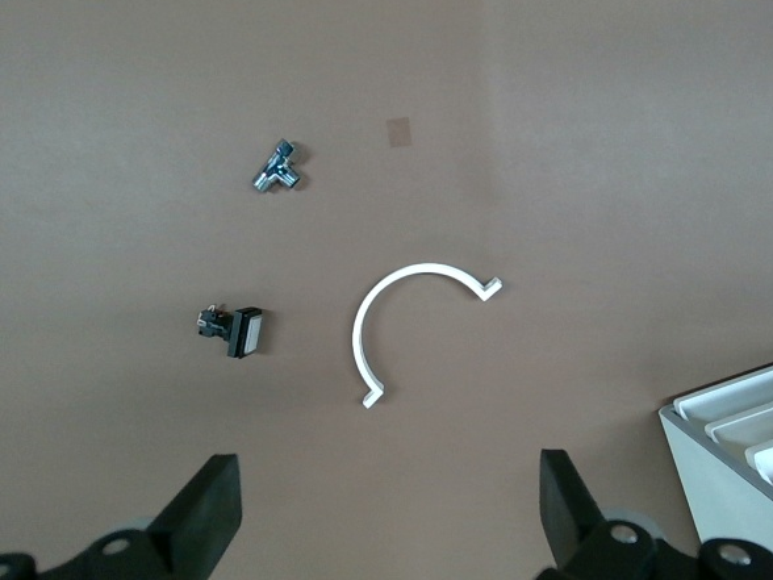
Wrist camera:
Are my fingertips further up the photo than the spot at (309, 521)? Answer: Yes.
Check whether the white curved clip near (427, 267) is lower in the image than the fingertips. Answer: No.
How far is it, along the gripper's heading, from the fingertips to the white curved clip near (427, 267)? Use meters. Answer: 0.390 m.
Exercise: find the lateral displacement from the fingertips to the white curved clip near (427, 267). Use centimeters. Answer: 1.3 cm right.
